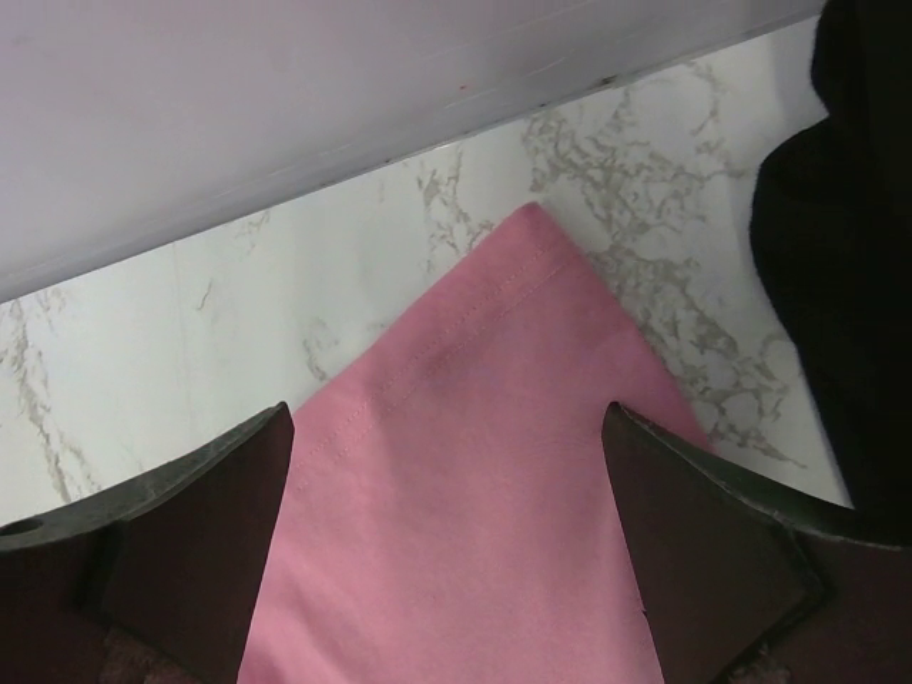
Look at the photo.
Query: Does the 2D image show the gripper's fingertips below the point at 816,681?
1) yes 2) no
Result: 2)
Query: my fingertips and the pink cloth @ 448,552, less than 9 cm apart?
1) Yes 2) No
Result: 1)
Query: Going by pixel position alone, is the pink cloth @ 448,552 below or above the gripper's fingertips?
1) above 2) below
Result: 2)
